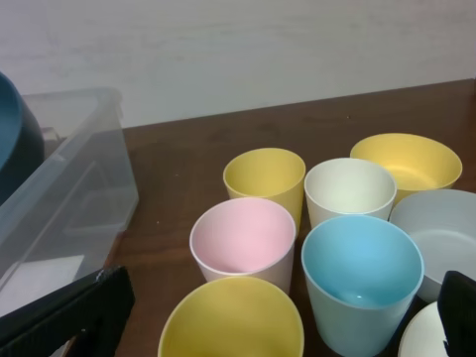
> Sweeping across the picture rightward, which of the pink cup @ x=245, y=231 or the blue cup @ x=361, y=258 gets touched first?
The pink cup.
> If the camera were centred on the blue cup @ x=361, y=258 and should pan to centre the yellow cup @ x=236, y=318, which pan direction would be an error, right or left?
Right.
